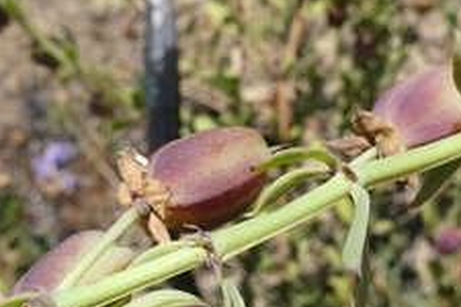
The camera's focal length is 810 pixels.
Along the camera's viewing axis, the reddish seed capsule at x=199, y=177 is 0.068 m out.
The range from the camera to pixel x=193, y=217 is 0.069 m.
The distance from the camera to pixel x=429, y=154 is 0.072 m.
Pixel x=425, y=103 sits 0.077 m from the camera.
Pixel x=195, y=181 sits 0.068 m from the camera.
